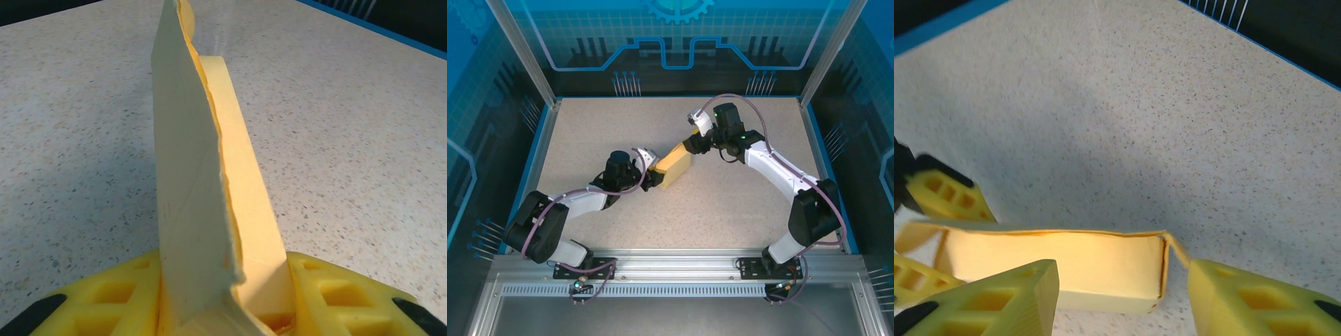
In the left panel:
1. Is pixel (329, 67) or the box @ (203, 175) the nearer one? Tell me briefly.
That would be the box @ (203, 175).
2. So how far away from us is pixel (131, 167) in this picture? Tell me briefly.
Maybe 0.254 metres.
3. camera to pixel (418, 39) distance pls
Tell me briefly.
0.560 metres, roughly.
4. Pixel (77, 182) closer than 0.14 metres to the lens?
No.
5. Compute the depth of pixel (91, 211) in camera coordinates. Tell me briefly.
Pixel (91, 211) sits about 0.221 metres away.
